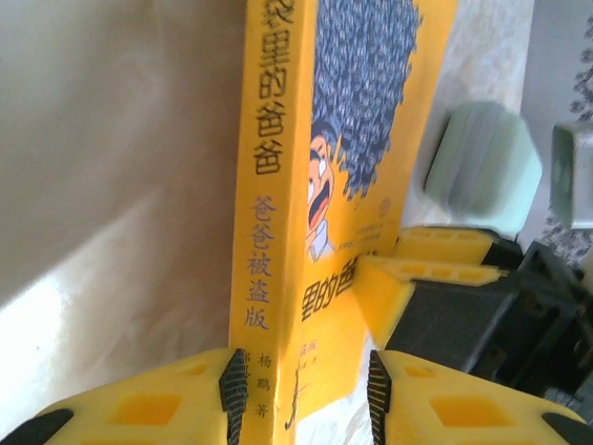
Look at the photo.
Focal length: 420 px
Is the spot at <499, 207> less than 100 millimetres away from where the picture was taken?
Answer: Nope.
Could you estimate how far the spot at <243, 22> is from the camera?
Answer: 12.5 centimetres.
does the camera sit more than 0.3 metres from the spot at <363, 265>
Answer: Nope.
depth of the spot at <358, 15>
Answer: 13.7 centimetres.
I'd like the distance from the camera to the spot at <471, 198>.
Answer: 25.4 centimetres.
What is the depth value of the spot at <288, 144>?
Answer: 8.9 centimetres.
